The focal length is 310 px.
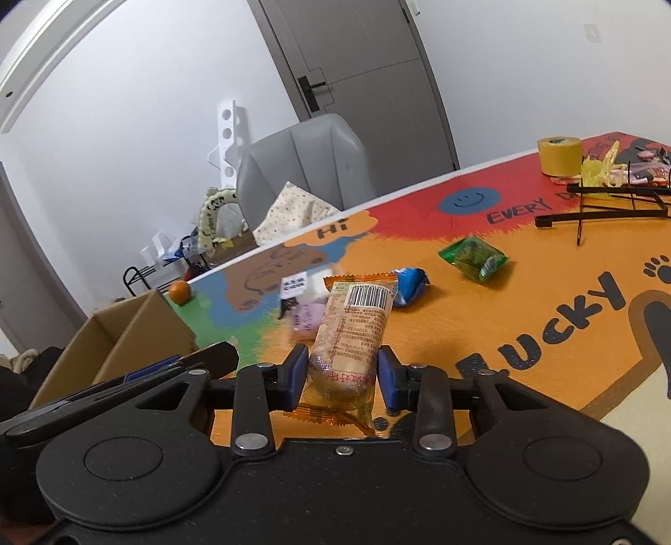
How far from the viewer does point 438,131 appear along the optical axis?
1781 millimetres

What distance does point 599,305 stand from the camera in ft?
0.638

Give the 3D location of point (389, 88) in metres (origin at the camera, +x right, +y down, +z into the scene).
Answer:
(0.272, -1.130, 1.631)

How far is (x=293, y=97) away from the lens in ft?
5.304

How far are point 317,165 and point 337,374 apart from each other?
3.203 ft

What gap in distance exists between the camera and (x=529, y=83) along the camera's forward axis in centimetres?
80.4

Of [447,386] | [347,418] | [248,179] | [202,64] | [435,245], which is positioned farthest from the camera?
[202,64]

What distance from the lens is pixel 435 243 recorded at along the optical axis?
1.183ft

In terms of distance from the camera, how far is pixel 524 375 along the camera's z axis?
18.4 cm

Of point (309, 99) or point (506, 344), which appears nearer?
point (506, 344)

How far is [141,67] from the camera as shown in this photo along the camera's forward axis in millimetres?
1354

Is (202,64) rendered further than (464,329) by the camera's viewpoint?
Yes

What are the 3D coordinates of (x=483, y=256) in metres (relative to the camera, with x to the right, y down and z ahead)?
(0.125, -0.018, 0.264)

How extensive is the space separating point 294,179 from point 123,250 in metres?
1.794

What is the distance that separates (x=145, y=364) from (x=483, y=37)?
1449 millimetres

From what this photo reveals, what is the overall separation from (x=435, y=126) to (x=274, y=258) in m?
1.711

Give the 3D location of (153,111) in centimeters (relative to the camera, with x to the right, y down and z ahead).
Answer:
(-121.1, -105.7, 152.6)

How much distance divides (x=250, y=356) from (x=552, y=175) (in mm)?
491

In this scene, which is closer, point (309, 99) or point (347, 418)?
point (347, 418)

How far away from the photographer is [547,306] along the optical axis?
0.222 m

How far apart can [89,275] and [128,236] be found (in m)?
0.661

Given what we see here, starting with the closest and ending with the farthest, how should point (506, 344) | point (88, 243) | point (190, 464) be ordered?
point (190, 464) → point (506, 344) → point (88, 243)

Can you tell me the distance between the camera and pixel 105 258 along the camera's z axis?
6.516ft
